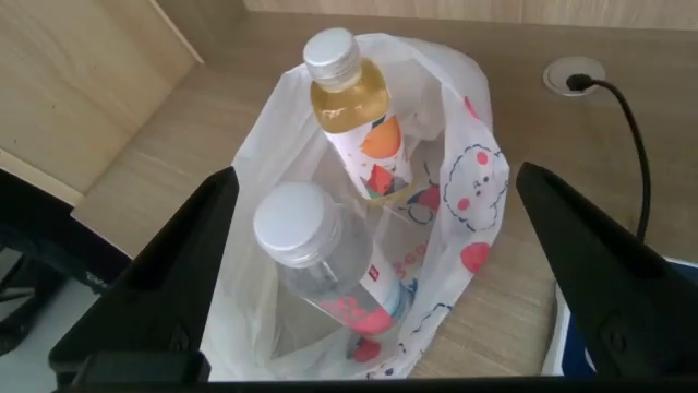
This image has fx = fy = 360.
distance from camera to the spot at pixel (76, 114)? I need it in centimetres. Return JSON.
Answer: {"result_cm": 50.5}
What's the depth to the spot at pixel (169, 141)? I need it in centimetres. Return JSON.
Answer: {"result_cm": 57.4}
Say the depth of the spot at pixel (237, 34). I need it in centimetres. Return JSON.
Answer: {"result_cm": 64.3}
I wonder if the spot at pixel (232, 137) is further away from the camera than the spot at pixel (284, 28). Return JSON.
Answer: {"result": false}
